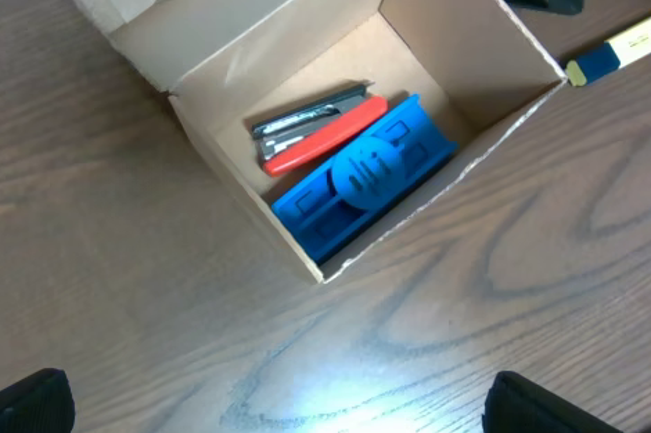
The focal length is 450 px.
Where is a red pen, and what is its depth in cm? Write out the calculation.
Pixel: (362, 116)
Endpoints: (269, 173), (386, 102)
Size in the image = sqrt((386 - 269)^2 + (173 - 102)^2) = 137 px
Physical size: about 10.3 cm
Distance from the camera = focal length * physical size / size in the image = 450 * 10.3 / 137 = 33.8 cm
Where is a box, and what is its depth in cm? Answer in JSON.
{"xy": [241, 47], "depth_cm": 26.2}
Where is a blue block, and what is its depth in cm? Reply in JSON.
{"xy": [362, 180], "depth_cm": 32.2}
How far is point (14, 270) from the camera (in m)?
0.334
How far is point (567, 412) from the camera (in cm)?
7.3
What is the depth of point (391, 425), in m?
0.335
